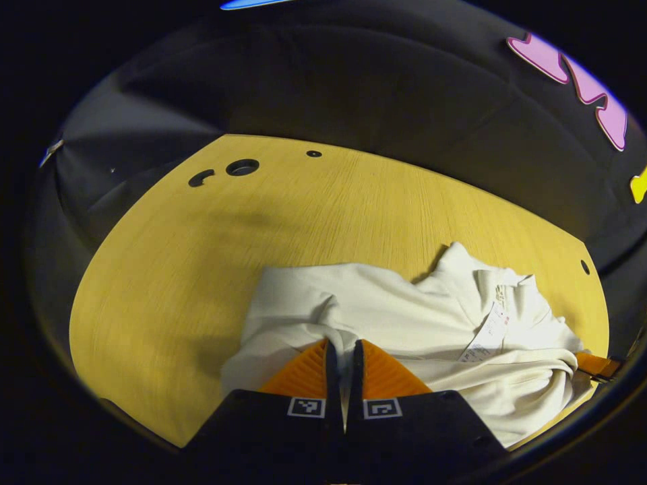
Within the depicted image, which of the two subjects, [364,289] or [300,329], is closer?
[300,329]

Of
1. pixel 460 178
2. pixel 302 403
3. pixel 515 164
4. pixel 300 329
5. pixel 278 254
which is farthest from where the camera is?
pixel 460 178

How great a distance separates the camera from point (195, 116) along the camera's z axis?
320mm

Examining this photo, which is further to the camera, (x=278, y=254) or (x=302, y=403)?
(x=278, y=254)

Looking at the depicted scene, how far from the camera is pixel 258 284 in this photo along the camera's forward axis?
0.603 ft

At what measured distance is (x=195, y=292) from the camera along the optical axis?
6.94 inches

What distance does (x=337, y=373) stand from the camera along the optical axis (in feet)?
0.303

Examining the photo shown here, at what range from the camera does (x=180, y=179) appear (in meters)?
0.289

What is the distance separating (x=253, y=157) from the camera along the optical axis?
0.333 m

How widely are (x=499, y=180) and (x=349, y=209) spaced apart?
1.018ft

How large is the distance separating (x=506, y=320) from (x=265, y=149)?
0.465 m

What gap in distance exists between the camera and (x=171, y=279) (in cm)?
18.1

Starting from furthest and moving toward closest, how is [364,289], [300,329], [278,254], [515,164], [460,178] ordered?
[460,178] > [515,164] > [278,254] > [364,289] > [300,329]

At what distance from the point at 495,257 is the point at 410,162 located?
241 millimetres

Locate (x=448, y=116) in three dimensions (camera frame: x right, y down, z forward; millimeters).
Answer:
(177, -217, 227)

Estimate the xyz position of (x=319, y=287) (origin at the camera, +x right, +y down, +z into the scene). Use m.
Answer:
(-0.004, 0.043, 0.177)

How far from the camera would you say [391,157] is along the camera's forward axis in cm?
35.6

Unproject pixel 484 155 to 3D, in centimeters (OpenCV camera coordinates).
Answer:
(26.7, -17.1, 26.1)

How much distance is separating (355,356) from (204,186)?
311mm

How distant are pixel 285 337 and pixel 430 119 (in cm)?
36.0

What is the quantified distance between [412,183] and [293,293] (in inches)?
10.62

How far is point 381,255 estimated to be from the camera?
222 mm

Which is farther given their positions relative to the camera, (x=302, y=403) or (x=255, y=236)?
(x=255, y=236)
